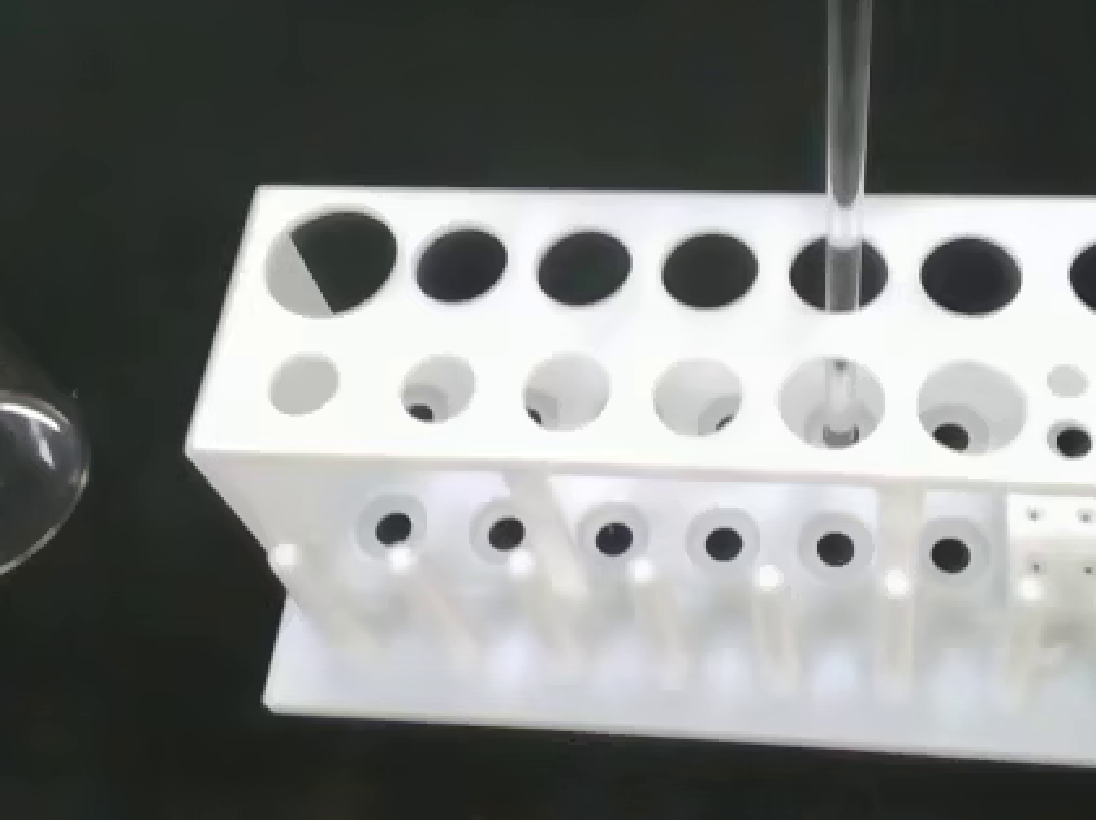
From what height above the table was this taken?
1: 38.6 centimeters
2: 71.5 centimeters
1
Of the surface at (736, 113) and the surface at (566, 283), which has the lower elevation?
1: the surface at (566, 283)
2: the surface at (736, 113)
2
